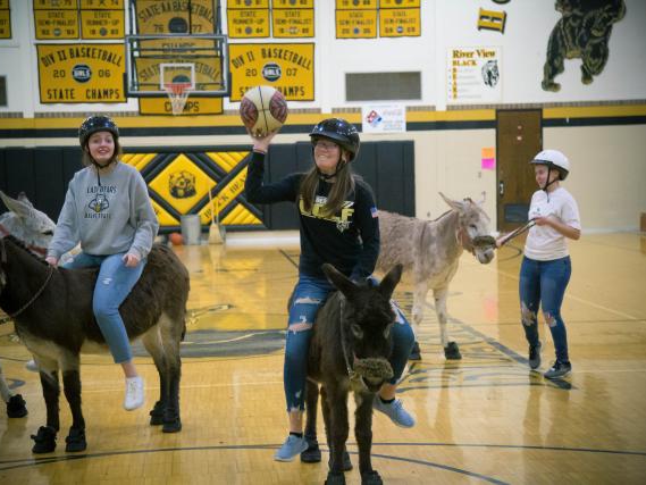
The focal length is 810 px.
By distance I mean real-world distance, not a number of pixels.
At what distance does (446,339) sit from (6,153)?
42.3 ft

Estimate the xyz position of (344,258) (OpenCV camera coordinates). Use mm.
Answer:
(113, 83, 4220)

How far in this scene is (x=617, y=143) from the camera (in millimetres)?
18261

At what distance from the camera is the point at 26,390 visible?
619cm

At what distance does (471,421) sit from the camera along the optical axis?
5217 mm

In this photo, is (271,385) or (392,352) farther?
(271,385)

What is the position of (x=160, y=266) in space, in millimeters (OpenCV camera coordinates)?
(-1048, 154, 5197)

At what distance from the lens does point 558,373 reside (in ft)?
20.5

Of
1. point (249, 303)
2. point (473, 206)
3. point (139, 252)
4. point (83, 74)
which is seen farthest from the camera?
point (83, 74)

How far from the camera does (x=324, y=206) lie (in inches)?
163

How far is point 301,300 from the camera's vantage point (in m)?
4.17

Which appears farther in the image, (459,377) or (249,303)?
(249,303)

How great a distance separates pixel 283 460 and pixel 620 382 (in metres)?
3.19

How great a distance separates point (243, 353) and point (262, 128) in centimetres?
334

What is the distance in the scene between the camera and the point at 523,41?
17763 millimetres

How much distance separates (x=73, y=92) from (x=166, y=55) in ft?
7.55

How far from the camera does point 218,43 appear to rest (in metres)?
16.8

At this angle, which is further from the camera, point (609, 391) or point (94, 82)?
point (94, 82)

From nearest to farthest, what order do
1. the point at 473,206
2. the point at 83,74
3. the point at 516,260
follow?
the point at 473,206
the point at 516,260
the point at 83,74

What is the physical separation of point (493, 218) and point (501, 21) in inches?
171

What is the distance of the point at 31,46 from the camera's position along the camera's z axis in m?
17.1

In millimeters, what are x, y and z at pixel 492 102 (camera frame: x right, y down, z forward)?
(3745, -3092, 17868)

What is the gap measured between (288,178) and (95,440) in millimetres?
2072
